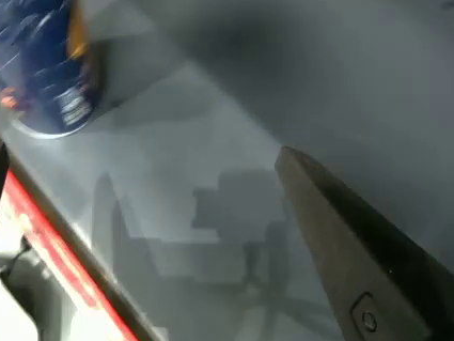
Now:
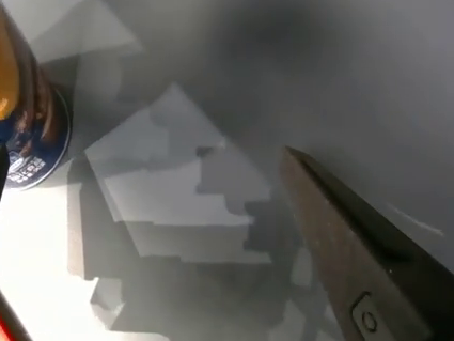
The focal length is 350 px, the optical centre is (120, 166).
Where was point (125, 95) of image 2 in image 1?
[147, 66]
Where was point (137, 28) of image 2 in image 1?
[154, 20]
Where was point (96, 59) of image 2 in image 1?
[124, 42]
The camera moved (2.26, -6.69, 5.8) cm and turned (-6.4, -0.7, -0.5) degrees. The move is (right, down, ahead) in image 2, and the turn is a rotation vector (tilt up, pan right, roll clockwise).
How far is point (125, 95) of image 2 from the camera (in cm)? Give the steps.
Match in image 1: (147, 66)
Lens distortion: small
Corrected for the turn = (147, 66) rotated by (6.4, 0.7, 0.5) degrees = (154, 22)
Disparity in y = 22 - 95 = -73 px
Pixels from centre = 22 - 166 = -144 px
Depth = (focal length · move down - pixels from centre · move ahead) / disparity = (350 · (-6.69) - (-144) · 5.8) / (-73) = (-2341.5 - (-835.2)) / (-73) = -1506.3 / (-73) = 20.6 cm
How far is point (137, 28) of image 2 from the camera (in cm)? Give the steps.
Match in image 1: (154, 20)
Lens distortion: small
Corrected for the turn = (154, 20) rotated by (6.4, 0.7, 0.5) degrees = (162, -28)
Disparity in y = -28 - 28 = -56 px
Pixels from centre = -28 - 166 = -194 px
Depth = (focal length · move down - pixels from centre · move ahead) / disparity = (350 · (-6.69) - (-194) · 5.8) / (-56) = (-2341.5 - (-1125.2)) / (-56) = -1216.3 / (-56) = 21.7 cm
